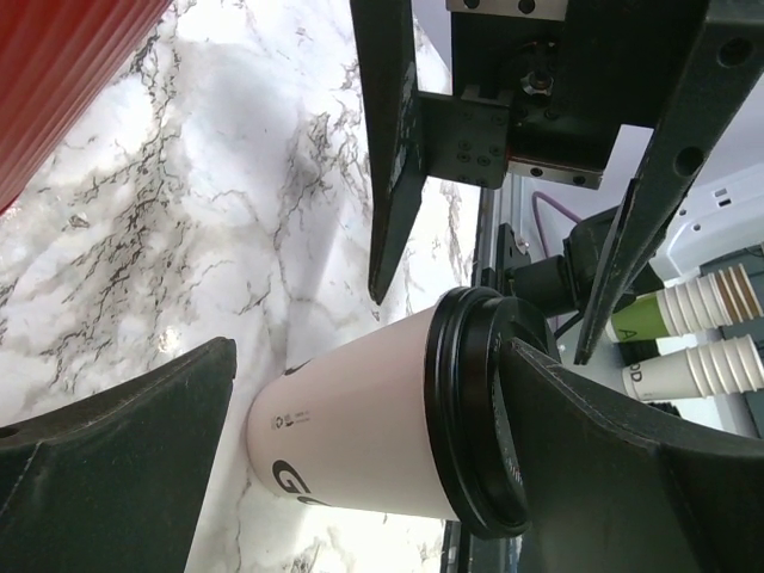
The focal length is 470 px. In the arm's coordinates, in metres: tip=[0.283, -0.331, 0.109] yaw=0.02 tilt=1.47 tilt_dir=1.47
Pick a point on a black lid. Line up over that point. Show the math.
Black lid: at (468, 423)
Spot straight below the gripper: (205, 408)
Offset right in the image ≈ 0.021 m
Offset up in the image ≈ -0.022 m
Image right, in the arm's axes = (cos(yaw), sin(yaw)) = (cos(0.02), sin(0.02)) = (1.000, 0.020)
Image up, in the arm's axes = (-sin(yaw), cos(yaw)) = (-0.020, 1.000)
Move = offset right × image right + offset up × image up = 0.021 × (1.000, 0.020) + (-0.022) × (-0.020, 1.000) = (0.021, -0.022) m
Goal = tip + move = (0.283, -0.331) + (0.021, -0.022) = (0.304, -0.353) m
Length of the move = √(0.021² + (-0.022)²) = 0.030 m
Lined up before moving (within 0.02 m)? 0.030 ≥ 0.02, so no
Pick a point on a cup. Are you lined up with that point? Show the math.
Cup: at (390, 424)
Spot straight below the gripper: (205, 408)
Offset right in the image ≈ 0.017 m
Offset up in the image ≈ -0.019 m
Image right, in the arm's axes = (cos(yaw), sin(yaw)) = (cos(0.02), sin(0.02)) = (1.000, 0.020)
Image up, in the arm's axes = (-sin(yaw), cos(yaw)) = (-0.020, 1.000)
Move = offset right × image right + offset up × image up = 0.017 × (1.000, 0.020) + (-0.019) × (-0.020, 1.000) = (0.017, -0.019) m
Goal = tip + move = (0.283, -0.331) + (0.017, -0.019) = (0.300, -0.350) m
Length of the move = √(0.017² + (-0.019)²) = 0.025 m
Lined up (within 0.02 m)? 0.025 ≥ 0.02, so no
